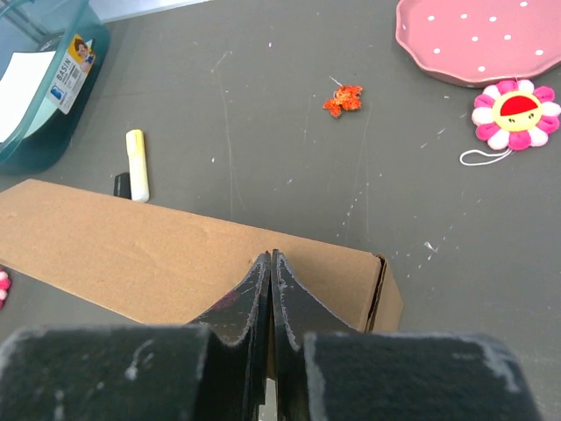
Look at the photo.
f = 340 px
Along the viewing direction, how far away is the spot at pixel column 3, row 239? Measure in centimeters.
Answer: 21.0
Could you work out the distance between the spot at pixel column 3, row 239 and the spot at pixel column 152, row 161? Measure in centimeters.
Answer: 27.7
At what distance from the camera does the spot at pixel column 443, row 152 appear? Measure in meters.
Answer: 0.338
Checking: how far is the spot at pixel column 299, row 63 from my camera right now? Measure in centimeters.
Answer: 44.6
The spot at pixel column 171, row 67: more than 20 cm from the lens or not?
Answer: Yes
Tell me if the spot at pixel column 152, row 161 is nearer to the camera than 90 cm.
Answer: Yes
